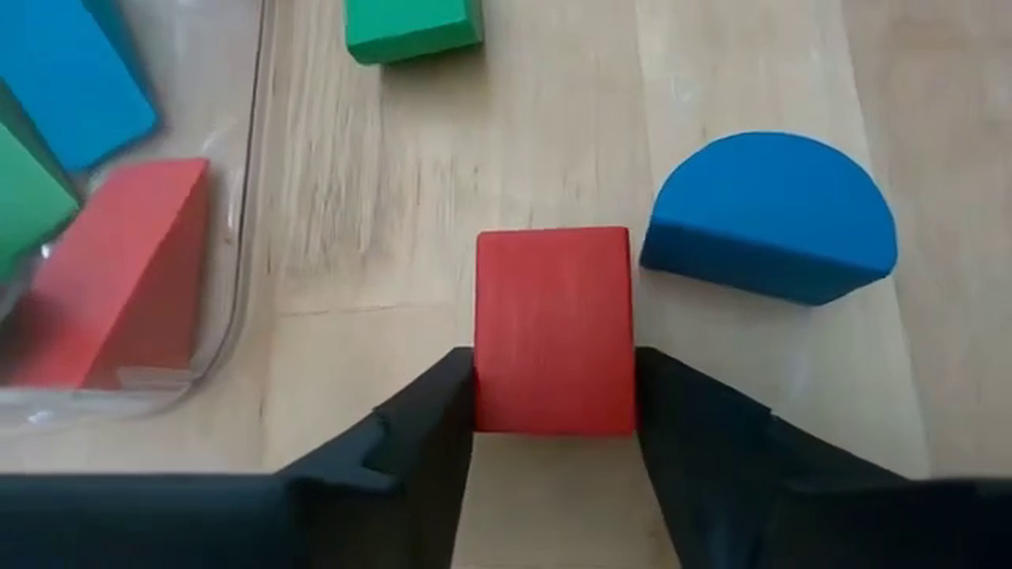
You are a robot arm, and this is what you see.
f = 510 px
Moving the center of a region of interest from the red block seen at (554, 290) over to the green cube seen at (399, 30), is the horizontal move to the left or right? left
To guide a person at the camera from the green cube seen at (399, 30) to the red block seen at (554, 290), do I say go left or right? right
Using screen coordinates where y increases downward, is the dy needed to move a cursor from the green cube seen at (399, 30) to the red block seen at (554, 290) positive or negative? positive
